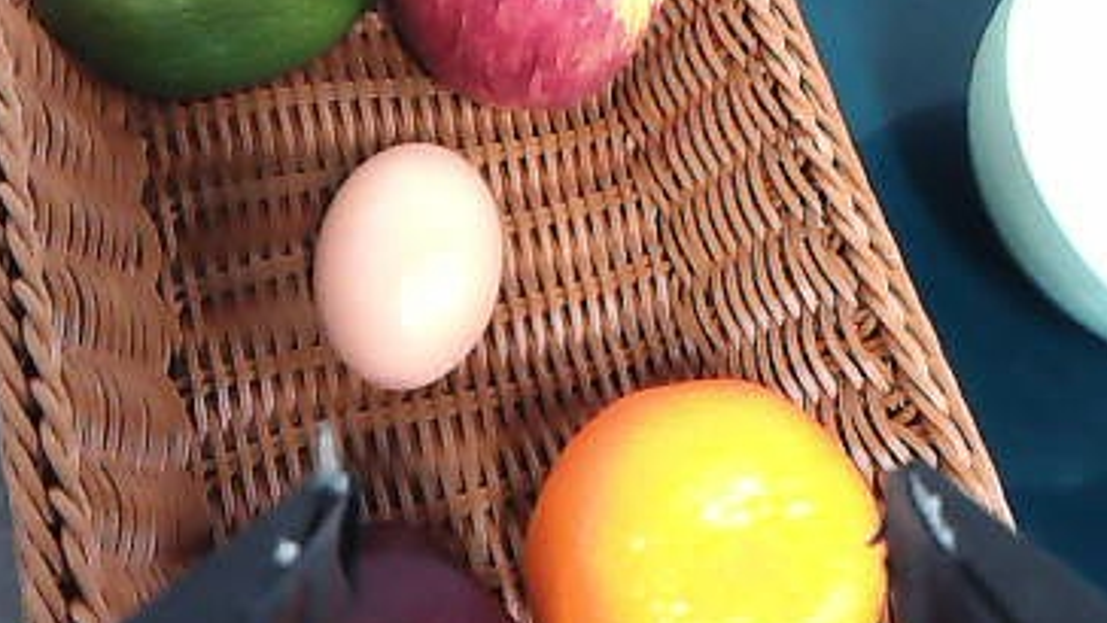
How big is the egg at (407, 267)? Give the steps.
Real span ≈ 5.9 cm
Edges: (407, 144), (407, 387)
Span in the image = 387 - 144 = 243 px
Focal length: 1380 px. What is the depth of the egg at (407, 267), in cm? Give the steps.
Depth = focal length · real span / span in the image = 1380 · 5.9 / 243 = 33.5 cm
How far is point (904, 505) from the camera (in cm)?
11.8
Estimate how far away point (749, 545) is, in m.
0.28
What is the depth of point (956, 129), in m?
0.43
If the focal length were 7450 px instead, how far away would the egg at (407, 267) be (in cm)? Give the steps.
Depth = focal length · real span / span in the image = 7450 · 5.9 / 243 = 180.9 cm
